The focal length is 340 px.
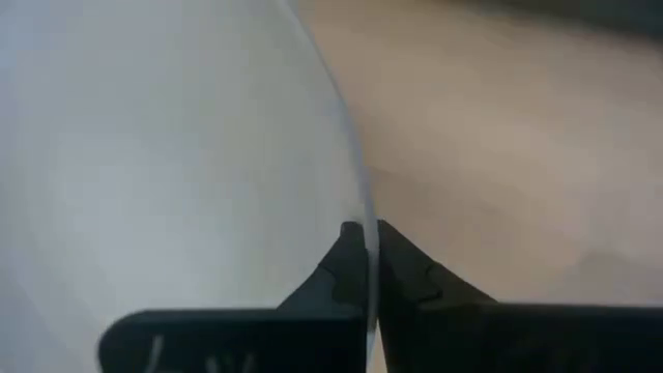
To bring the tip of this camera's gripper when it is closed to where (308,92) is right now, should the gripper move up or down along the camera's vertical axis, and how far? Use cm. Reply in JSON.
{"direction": "up", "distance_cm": 5.0}

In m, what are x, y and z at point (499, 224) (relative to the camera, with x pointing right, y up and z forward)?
(0.089, -0.020, 0.177)

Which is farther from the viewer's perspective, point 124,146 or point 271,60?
point 124,146

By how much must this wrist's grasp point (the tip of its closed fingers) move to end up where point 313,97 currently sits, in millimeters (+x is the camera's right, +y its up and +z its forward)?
(-17, 48, 4)

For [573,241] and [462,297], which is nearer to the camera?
[462,297]

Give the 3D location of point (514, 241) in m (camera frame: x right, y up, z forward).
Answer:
(0.096, -0.029, 0.175)

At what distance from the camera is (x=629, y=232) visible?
0.526ft

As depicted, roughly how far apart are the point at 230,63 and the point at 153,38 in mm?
34

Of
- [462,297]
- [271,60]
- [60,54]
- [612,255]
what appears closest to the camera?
[462,297]

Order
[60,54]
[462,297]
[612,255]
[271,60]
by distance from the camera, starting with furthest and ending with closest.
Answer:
[612,255], [60,54], [271,60], [462,297]

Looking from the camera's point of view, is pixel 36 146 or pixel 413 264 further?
pixel 36 146

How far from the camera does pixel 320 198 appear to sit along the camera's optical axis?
0.116m

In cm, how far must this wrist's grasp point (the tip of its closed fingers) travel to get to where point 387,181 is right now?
8.9

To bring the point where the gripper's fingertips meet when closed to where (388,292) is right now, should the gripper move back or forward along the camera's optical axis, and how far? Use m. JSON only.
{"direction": "back", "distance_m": 0.035}

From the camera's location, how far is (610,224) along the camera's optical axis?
0.162m

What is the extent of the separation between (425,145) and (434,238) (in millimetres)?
52

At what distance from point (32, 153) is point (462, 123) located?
0.208m

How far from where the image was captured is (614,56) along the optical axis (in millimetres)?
160

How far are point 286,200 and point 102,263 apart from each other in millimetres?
95

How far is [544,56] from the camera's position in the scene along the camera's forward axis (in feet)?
0.554

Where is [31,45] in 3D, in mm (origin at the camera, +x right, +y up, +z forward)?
(-125, 59, 138)

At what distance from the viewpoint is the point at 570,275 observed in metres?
0.168

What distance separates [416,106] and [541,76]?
0.063 metres

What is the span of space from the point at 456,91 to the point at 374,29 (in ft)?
0.195

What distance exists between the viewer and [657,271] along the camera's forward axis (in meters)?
0.158

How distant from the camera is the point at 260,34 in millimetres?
115

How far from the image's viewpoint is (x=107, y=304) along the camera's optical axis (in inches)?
5.94
